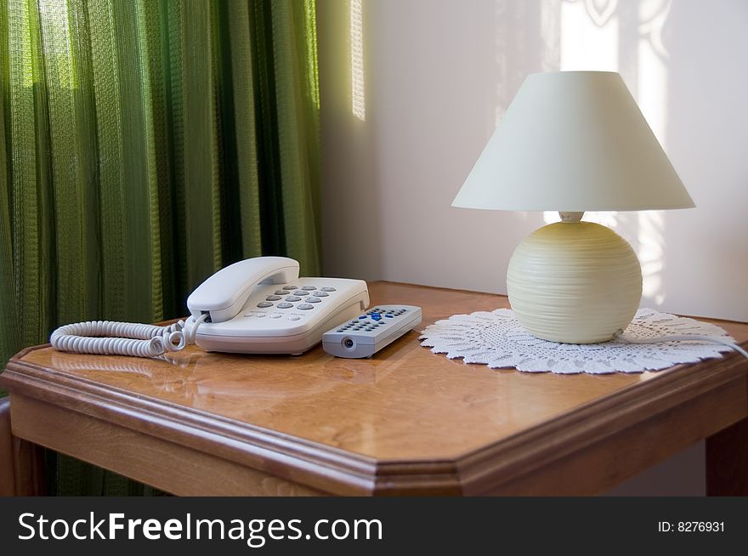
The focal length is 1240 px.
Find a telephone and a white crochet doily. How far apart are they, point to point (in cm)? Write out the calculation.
Telephone: at (234, 315), depth: about 122.2 cm
White crochet doily: at (554, 357), depth: about 115.5 cm
Gap in the image plane: about 30.9 cm
Depth gap = 122.2 - 115.5 = 6.7 cm
Straight-line distance = sqrt(gap in the image plane^2 + depth gap^2) = sqrt(30.9^2 + 6.7^2) = 31.6 cm
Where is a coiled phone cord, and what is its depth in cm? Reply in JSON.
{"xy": [124, 337], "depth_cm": 127.0}
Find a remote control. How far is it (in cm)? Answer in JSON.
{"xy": [371, 331], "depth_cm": 120.2}
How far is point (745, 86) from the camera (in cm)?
130.7
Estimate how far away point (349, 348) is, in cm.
118.9
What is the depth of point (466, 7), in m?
1.562
